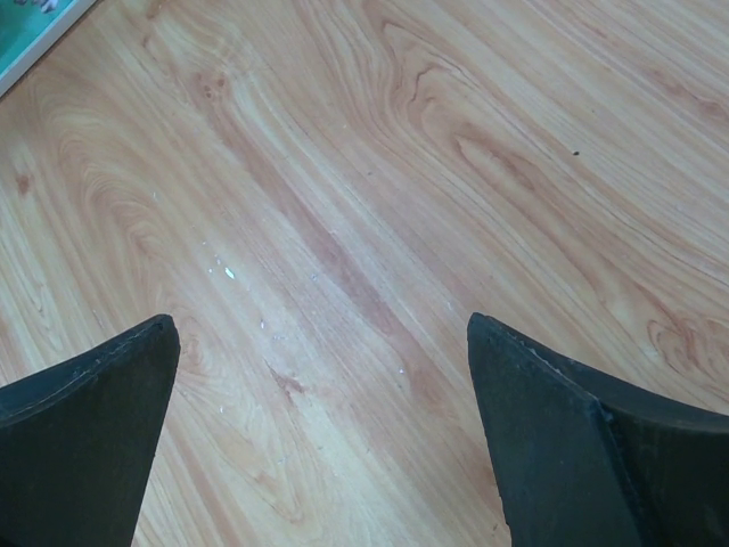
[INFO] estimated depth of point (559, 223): 0.240 meters.
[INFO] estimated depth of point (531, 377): 0.106 meters.
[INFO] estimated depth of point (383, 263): 0.260 meters.
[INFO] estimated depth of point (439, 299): 0.250 meters.
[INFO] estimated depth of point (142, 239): 0.306 meters.
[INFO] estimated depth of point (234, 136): 0.298 meters.
